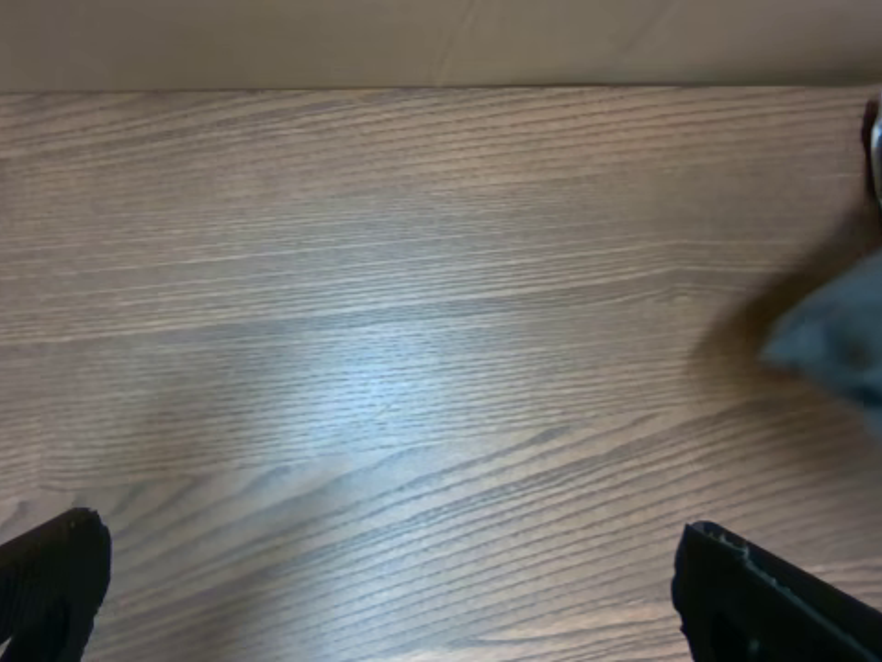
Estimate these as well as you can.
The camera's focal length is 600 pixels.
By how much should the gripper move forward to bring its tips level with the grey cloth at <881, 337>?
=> Around 0.211 metres.
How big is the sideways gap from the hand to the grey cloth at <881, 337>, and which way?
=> Right: 0.258 metres.
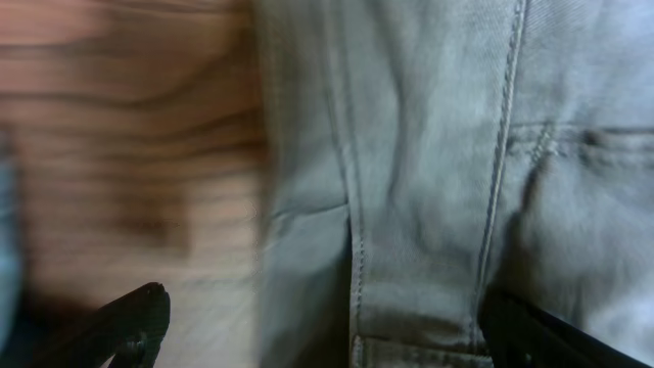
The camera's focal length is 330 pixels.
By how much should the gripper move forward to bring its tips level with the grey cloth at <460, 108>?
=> Around 0.034 metres.
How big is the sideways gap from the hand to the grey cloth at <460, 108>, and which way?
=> Right: 0.043 metres.
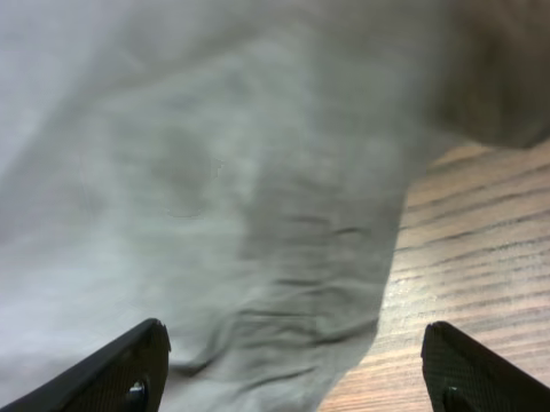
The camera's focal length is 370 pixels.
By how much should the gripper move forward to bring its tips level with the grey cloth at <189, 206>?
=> Around 0.081 metres.
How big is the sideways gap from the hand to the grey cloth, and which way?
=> Left: 0.048 metres.
